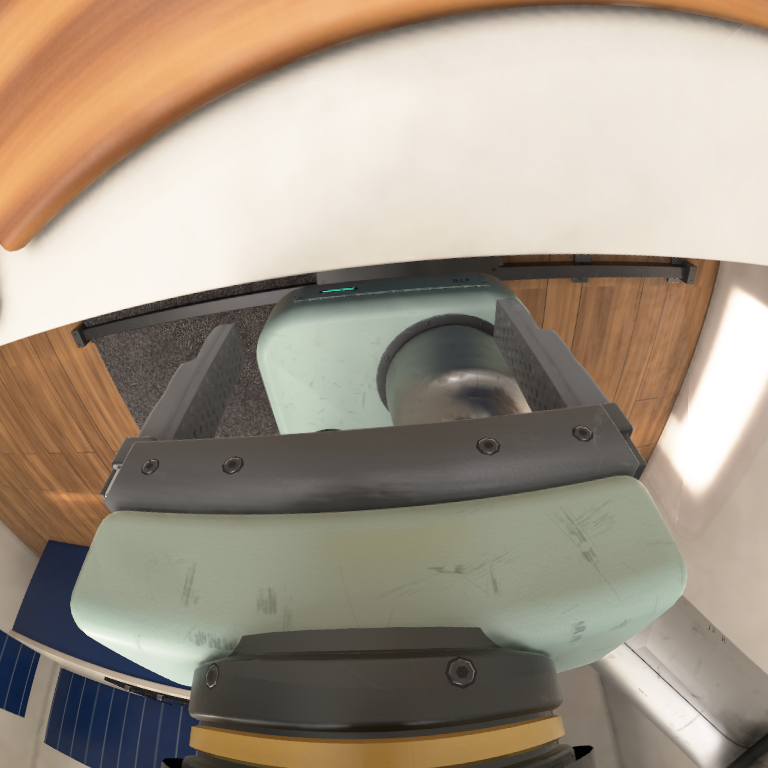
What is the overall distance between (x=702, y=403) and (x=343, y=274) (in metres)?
1.530

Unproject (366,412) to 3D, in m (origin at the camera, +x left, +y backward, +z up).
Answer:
(0.021, -0.470, -0.035)

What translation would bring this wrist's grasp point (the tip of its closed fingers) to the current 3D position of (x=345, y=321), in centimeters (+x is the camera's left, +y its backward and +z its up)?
(3.2, -23.4, 4.2)

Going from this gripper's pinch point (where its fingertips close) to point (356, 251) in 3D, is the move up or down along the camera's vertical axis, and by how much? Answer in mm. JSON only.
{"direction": "up", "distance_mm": 34}

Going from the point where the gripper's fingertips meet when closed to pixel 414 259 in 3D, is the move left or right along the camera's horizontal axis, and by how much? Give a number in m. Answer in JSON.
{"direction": "right", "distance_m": 0.021}

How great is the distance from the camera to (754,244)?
0.151 meters

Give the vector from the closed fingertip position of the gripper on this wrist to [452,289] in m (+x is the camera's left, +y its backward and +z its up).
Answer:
(-0.081, -0.243, 0.079)

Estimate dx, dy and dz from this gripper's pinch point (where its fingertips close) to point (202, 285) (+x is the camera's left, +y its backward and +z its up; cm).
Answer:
(7.8, -0.2, 2.3)

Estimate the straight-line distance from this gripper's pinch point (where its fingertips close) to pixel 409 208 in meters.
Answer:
0.054

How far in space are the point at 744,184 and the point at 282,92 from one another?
0.803 ft

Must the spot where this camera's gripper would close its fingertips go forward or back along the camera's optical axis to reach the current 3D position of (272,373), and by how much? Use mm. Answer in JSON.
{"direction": "forward", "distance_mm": 268}

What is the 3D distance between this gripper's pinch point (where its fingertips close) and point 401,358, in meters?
0.236

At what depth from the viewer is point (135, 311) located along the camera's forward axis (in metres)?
1.068

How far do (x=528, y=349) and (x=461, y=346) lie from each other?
0.242 metres

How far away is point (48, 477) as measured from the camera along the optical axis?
1.603m

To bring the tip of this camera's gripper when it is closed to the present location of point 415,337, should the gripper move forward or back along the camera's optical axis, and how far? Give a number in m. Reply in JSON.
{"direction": "forward", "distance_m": 0.240}

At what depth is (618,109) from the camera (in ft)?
0.391

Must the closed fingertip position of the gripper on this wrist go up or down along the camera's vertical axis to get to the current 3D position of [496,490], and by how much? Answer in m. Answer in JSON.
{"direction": "down", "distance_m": 0.042}

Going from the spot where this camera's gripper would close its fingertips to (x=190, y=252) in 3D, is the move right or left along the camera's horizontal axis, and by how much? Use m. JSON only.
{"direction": "left", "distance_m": 0.080}

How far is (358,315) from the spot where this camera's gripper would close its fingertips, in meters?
0.238
